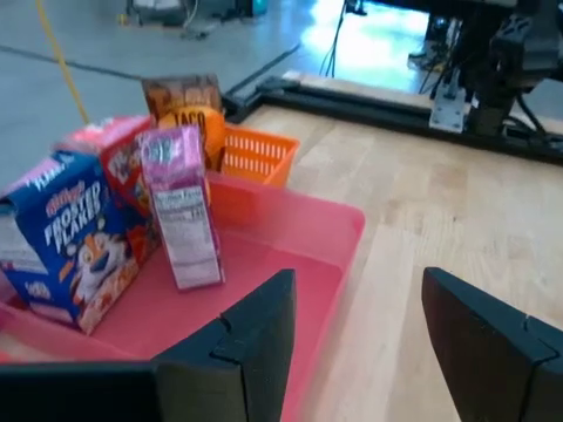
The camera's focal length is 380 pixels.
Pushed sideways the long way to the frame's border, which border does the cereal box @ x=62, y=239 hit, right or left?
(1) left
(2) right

2

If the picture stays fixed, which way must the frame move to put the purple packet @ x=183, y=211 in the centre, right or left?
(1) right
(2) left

2

